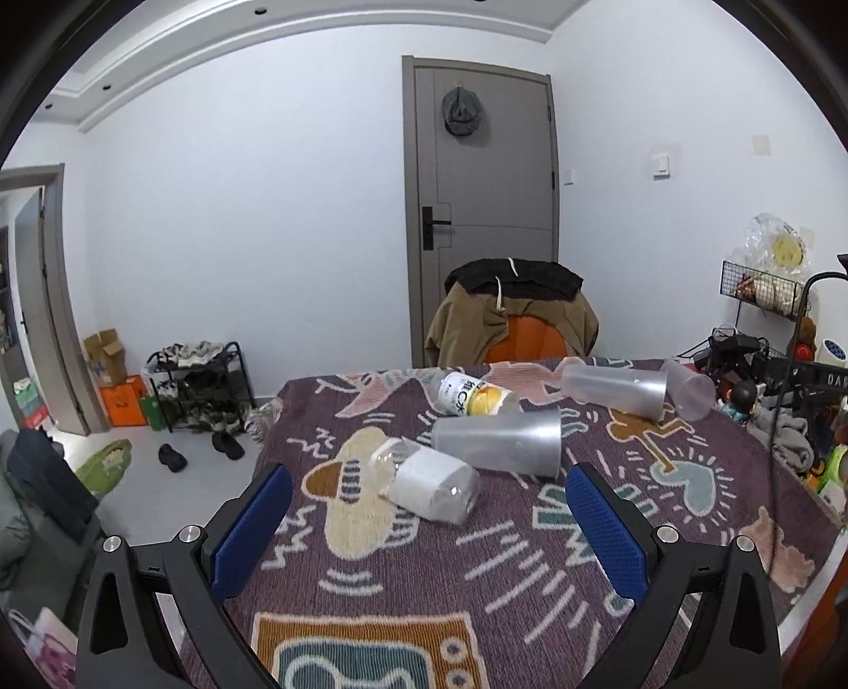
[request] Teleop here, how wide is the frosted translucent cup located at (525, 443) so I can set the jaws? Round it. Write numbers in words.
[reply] six centimetres
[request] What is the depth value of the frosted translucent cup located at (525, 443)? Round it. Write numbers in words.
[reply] thirty-four centimetres
